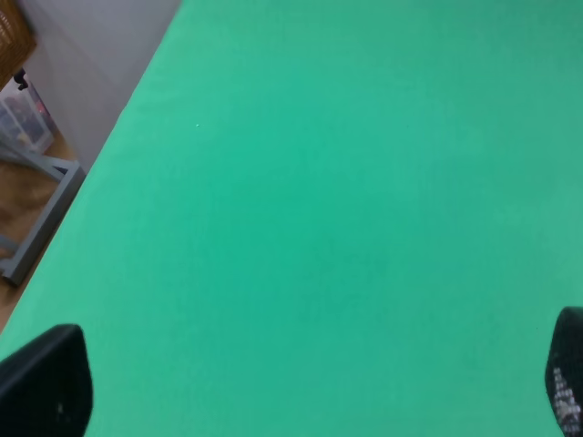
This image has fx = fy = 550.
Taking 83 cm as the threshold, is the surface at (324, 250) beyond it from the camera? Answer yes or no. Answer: no
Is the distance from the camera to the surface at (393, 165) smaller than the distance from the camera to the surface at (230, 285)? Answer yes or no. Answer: no
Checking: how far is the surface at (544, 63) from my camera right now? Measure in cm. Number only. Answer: 50.3
